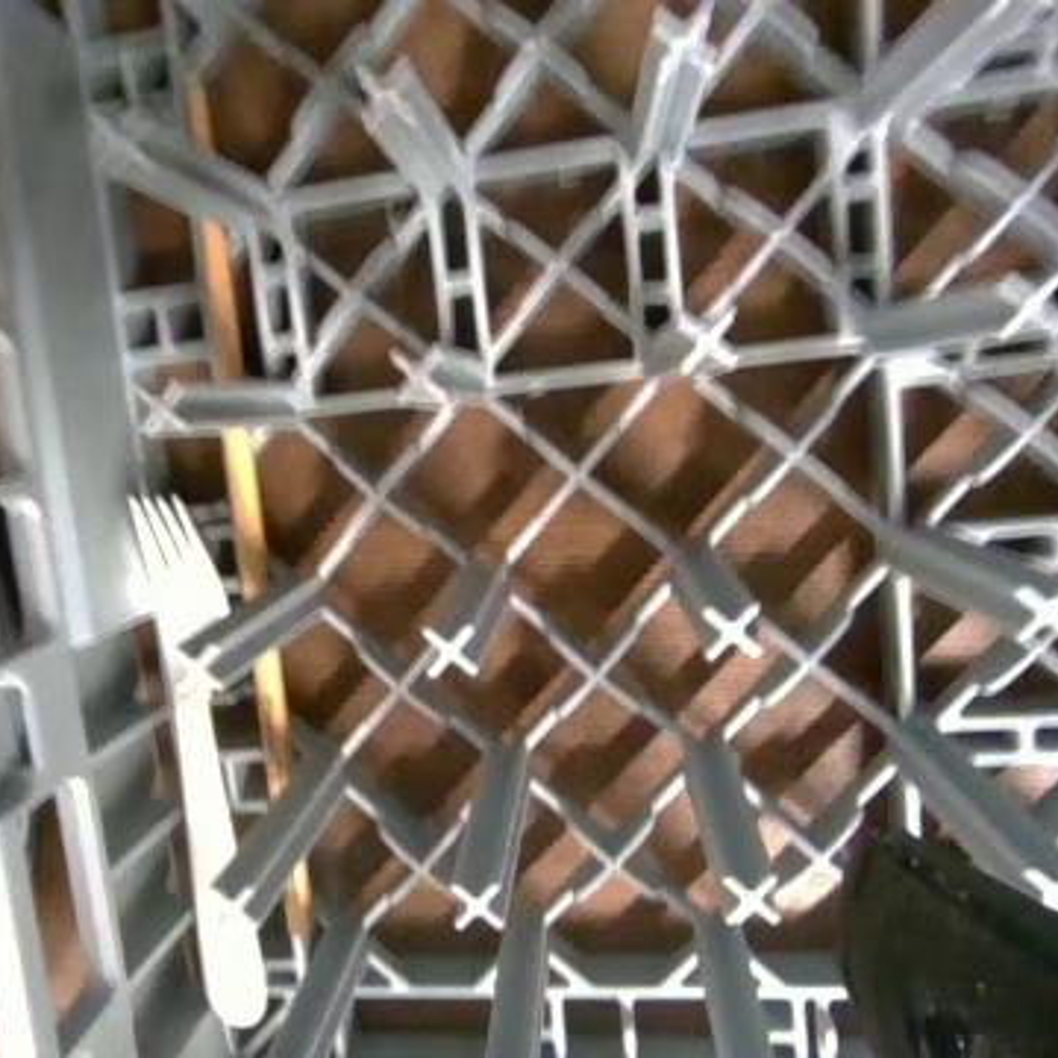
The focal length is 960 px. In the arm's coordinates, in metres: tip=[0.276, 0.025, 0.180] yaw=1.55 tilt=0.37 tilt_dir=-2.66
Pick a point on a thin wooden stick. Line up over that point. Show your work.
Thin wooden stick: at (245, 512)
Going straight down, the gripper lands at: (497, 645)
Error right in the image ≈ -0.072 m
Error up in the image ≈ 0.022 m
Image right, in the arm's axes = (cos(yaw), sin(yaw)) = (cos(1.55), sin(1.55)) = (0.021, 1.000)
Image up, in the arm's axes = (-sin(yaw), cos(yaw)) = (-1.000, 0.021)
Move = error right × image right + error up × image up = -0.072 × (0.021, 1.000) + 0.022 × (-1.000, 0.021) = (-0.024, -0.072) m
Goal = tip + move = (0.276, 0.025) + (-0.024, -0.072) = (0.252, -0.047) m
Length of the move = √((-0.024)² + (-0.072)²) = 0.076 m
Already lined up (within 0.02 m)? 0.076 ≥ 0.02, so no
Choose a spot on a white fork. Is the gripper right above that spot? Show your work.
White fork: at (189, 768)
Going straight down, the gripper lands at: (497, 645)
Error right in the image ≈ -0.089 m
Error up in the image ≈ -0.050 m
Image right, in the arm's axes = (cos(yaw), sin(yaw)) = (cos(1.55), sin(1.55)) = (0.021, 1.000)
Image up, in the arm's axes = (-sin(yaw), cos(yaw)) = (-1.000, 0.021)
Move = error right × image right + error up × image up = -0.089 × (0.021, 1.000) + (-0.050) × (-1.000, 0.021) = (0.048, -0.090) m
Goal = tip + move = (0.276, 0.025) + (0.048, -0.090) = (0.324, -0.065) m
Length of the move = √(0.048² + (-0.090)²) = 0.102 m
Lined up (within 0.02 m)? 0.102 ≥ 0.02, so no
